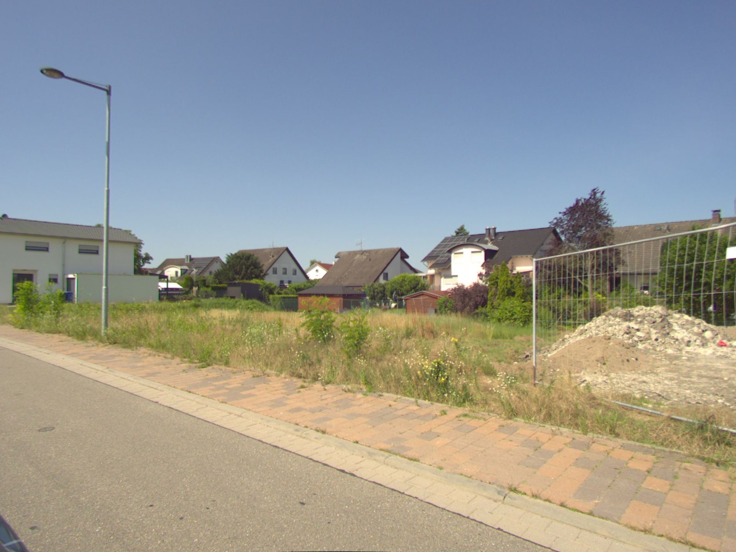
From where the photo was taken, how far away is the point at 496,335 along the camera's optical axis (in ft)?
81.1

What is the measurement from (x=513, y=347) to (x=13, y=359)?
17.6 metres

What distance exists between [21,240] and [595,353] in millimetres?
42278

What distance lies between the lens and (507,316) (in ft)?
103

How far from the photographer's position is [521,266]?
55.3 m

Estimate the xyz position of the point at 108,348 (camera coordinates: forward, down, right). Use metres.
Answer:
(10.07, 1.60, -5.89)

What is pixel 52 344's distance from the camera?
36.4 ft

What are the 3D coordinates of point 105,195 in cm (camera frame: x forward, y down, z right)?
(1132, -200, -673)

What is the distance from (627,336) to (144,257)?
75660 millimetres

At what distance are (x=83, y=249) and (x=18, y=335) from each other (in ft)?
98.0

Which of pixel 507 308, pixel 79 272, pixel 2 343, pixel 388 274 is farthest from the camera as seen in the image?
pixel 388 274

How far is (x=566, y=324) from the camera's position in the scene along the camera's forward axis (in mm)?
33419

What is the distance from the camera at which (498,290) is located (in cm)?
3386

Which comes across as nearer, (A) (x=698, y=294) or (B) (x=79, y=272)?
(A) (x=698, y=294)

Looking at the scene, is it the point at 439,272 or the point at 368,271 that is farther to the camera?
the point at 368,271

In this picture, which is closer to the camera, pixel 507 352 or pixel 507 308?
pixel 507 352

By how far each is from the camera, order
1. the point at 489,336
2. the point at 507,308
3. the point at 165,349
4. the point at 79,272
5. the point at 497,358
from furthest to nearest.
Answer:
the point at 79,272, the point at 507,308, the point at 489,336, the point at 497,358, the point at 165,349

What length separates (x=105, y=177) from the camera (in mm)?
11486

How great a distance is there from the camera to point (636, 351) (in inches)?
417

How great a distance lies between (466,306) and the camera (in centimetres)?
3715

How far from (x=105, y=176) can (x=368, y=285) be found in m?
56.3

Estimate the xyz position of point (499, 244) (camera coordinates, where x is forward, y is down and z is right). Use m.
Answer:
(59.64, -3.83, 16.70)

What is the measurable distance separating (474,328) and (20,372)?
2535 cm
